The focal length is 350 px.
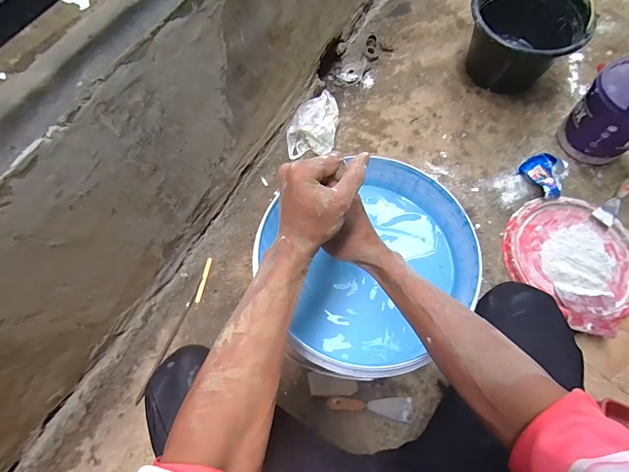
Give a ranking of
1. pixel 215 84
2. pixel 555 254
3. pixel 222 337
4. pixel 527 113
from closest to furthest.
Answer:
pixel 222 337 < pixel 215 84 < pixel 555 254 < pixel 527 113

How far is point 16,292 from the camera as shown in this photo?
1.677ft

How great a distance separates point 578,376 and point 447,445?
211mm

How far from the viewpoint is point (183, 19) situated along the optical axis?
540 millimetres

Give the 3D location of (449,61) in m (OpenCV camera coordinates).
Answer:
(0.419, -0.540, 1.094)

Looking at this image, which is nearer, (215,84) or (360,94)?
(215,84)

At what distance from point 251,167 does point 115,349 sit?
0.530 metres

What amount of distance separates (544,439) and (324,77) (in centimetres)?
107.7

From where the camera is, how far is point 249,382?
0.307m

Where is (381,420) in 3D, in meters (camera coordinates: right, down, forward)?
(0.137, 0.377, 0.724)

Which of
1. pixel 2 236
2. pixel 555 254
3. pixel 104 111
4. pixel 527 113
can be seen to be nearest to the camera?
pixel 2 236

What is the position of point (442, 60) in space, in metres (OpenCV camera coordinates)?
(0.398, -0.544, 1.096)

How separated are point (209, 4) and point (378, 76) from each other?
2.093ft

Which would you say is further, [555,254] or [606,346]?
[555,254]

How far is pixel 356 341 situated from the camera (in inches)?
21.22

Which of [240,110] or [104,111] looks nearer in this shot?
[104,111]

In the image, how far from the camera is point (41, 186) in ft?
1.537

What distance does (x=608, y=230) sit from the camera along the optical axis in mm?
862

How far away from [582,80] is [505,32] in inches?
10.46

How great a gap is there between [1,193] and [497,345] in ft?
1.915

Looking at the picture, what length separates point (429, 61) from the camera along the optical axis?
1.092 m

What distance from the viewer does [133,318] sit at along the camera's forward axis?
2.610 ft

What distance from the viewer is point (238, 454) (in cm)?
28.9
